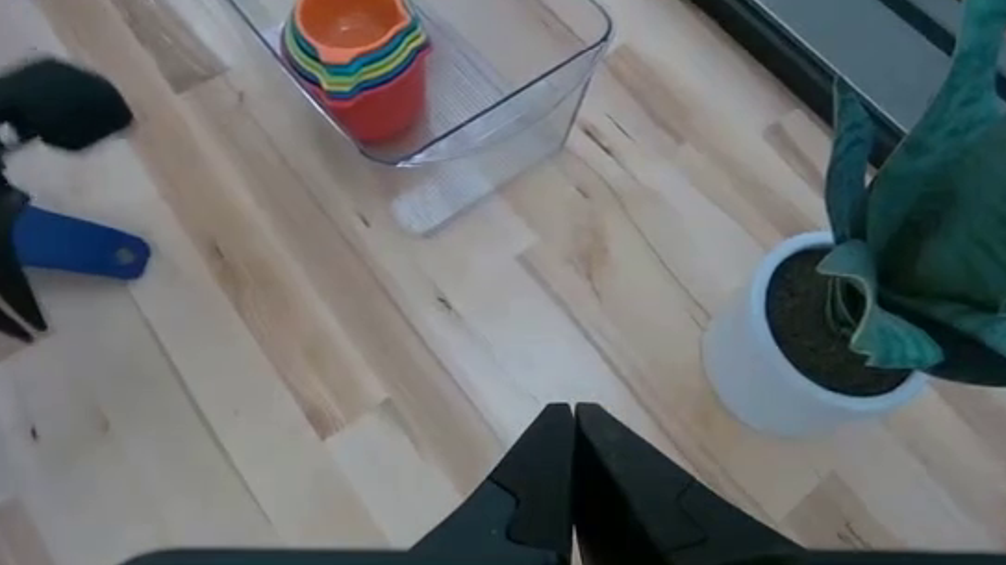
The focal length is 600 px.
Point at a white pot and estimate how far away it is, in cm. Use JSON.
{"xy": [780, 404], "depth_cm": 30.7}
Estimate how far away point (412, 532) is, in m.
0.32
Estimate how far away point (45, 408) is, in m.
0.33
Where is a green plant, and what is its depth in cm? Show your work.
Position in the image: (962, 267)
Edges: (960, 34), (960, 380)
Apparent size = 380 - 34 = 346 px
Real size: about 11.8 cm
Distance from the camera = focal length * real size / apparent size = 600 * 11.8 / 346 = 20.5 cm
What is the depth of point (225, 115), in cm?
40.5
